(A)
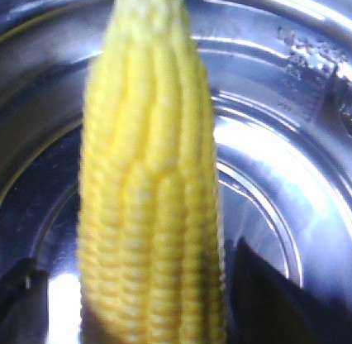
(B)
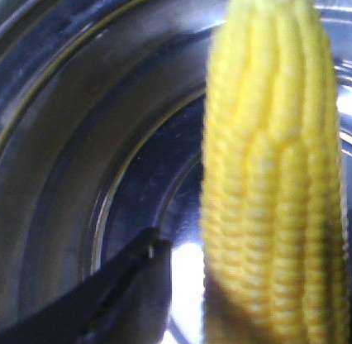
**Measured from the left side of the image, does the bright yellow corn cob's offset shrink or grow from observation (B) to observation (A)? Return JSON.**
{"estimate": "shrink"}

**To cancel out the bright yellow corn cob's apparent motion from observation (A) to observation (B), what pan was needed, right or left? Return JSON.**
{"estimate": "right"}

